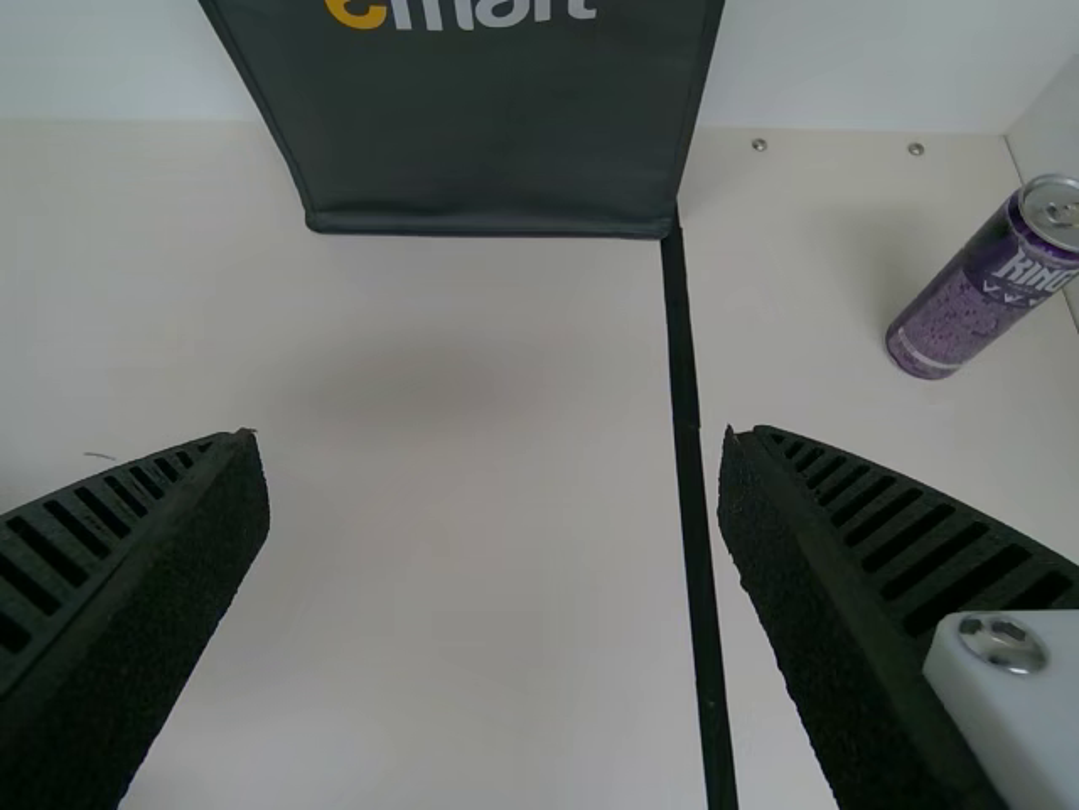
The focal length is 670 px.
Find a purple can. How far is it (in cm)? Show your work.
Position in the image: (1020, 257)
Endpoints: (963, 249), (1029, 311)
Apparent size = √((1029 − 963)² + (311 − 249)²) = 91 px
Actual size ≈ 5.4 cm
Depth = focal length × actual size / apparent size = 670 × 5.4 / 91 = 39.8 cm
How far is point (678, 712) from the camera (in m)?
0.394
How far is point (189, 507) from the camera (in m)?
0.090
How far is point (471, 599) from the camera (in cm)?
41.9
